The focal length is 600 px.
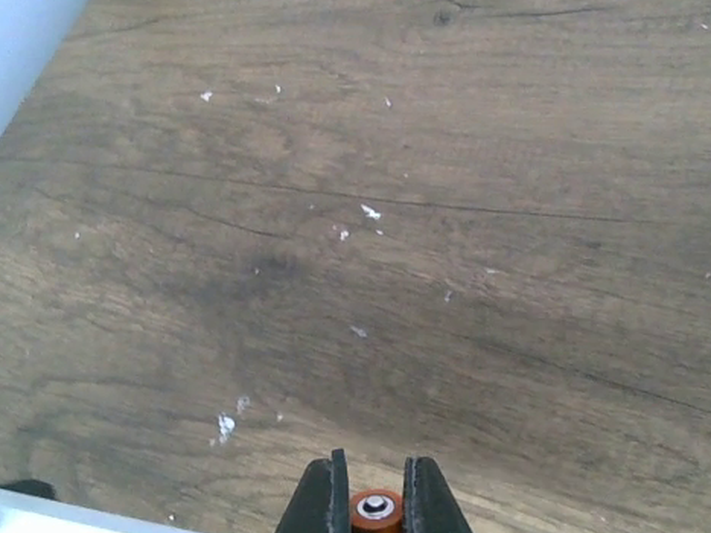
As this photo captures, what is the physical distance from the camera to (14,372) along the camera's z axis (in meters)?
0.399

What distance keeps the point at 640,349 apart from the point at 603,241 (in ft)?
0.182

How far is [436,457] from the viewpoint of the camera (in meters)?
0.263

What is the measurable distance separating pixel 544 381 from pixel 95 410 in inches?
10.19

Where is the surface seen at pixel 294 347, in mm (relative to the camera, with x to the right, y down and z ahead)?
(-32, 44, 319)

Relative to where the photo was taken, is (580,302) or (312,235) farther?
(312,235)

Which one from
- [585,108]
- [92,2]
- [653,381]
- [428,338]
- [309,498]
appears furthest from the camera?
[92,2]

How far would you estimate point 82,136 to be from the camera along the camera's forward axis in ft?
1.596

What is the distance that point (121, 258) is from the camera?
1.330 feet

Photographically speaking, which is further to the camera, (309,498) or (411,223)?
(411,223)

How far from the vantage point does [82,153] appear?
1.565 feet

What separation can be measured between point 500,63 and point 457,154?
6.6 centimetres

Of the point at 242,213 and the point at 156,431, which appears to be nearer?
the point at 156,431

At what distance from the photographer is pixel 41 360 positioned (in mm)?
394

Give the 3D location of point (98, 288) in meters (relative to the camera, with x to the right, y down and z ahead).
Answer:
(-0.169, 0.015, 0.401)

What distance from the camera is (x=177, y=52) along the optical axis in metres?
0.487

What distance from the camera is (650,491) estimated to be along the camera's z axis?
0.223 m

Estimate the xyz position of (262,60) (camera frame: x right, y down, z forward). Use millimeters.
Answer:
(-67, -149, 439)

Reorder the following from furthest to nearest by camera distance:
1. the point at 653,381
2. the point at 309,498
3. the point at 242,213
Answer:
the point at 242,213, the point at 653,381, the point at 309,498

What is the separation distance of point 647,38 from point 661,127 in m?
0.060

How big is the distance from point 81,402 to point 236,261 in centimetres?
12.6

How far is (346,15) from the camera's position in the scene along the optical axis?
424 mm

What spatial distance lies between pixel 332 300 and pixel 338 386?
0.157 ft
